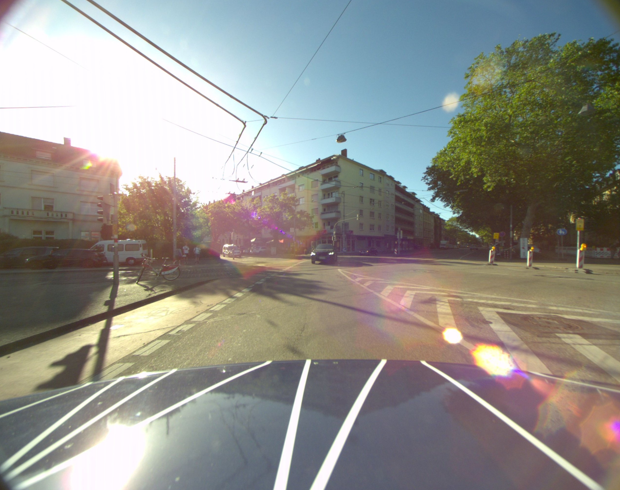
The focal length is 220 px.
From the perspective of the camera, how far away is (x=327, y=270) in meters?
9.98

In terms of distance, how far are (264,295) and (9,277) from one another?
14.9 m

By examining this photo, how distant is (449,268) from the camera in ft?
34.1

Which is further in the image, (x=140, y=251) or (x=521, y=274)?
(x=140, y=251)

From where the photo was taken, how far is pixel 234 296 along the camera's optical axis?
7203 millimetres

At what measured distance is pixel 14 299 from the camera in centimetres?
640

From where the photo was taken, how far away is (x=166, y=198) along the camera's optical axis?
1016 inches

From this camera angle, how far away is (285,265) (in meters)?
18.4

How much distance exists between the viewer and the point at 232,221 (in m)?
43.3

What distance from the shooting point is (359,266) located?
458 inches

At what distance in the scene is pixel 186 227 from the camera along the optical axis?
1136 inches

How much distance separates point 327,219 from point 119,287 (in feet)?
119

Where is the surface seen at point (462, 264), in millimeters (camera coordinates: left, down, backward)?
(-8857, 1116, -12902)

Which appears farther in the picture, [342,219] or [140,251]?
[342,219]

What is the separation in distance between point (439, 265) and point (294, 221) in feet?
85.7

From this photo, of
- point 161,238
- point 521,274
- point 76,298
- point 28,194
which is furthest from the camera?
point 28,194

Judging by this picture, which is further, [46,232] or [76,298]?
[46,232]

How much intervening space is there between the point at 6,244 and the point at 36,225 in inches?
632

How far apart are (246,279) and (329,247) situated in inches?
371

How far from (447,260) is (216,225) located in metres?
44.2

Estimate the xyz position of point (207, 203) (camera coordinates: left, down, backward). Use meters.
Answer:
(26.27, -10.70, -57.60)

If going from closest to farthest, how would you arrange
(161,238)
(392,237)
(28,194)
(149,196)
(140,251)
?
1. (140,251)
2. (149,196)
3. (161,238)
4. (28,194)
5. (392,237)

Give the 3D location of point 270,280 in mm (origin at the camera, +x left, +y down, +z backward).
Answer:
(1791, 1628, -10171)
